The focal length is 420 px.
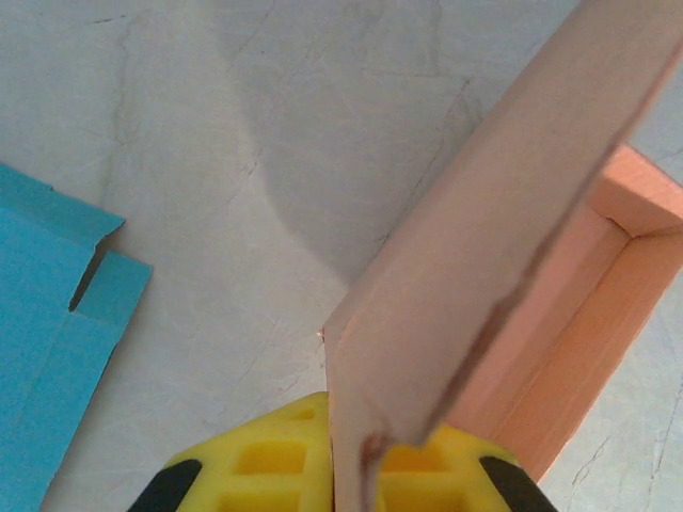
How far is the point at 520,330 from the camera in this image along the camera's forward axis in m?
0.22

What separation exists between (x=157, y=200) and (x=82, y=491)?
15.6 cm

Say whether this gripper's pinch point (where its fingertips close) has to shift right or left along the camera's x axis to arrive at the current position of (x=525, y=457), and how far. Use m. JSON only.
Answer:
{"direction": "right", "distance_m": 0.087}

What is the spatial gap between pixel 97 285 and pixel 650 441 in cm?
29.8

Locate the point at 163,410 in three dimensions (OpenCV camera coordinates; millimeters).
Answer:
(-90, 80, 218)

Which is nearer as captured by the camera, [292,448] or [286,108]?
[292,448]

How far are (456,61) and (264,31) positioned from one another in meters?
0.11

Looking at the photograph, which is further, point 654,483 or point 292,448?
point 654,483

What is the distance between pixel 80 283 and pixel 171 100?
0.346 feet

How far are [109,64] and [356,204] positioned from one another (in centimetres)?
15.4

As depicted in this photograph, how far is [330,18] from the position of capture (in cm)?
22.7

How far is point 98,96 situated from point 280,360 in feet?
0.56

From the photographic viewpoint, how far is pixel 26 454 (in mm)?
198

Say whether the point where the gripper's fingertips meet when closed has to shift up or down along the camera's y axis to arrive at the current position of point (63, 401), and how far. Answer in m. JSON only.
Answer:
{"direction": "down", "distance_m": 0.034}

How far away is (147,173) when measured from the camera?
22.2 centimetres

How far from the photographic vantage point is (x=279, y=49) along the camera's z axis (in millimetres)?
226

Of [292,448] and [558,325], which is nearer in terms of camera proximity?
[292,448]

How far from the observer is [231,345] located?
22.0 cm

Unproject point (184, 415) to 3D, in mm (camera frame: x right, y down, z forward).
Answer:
(-79, 83, 218)

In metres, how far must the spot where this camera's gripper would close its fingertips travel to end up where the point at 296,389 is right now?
0.13

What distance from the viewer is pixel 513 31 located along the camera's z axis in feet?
0.75

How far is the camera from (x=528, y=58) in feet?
0.75

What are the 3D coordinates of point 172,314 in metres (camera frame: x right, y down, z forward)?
(-0.086, 0.030, 0.220)

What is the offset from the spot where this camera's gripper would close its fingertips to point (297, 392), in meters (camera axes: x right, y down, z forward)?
(-0.021, 0.035, 0.127)

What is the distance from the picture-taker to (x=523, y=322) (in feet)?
0.71
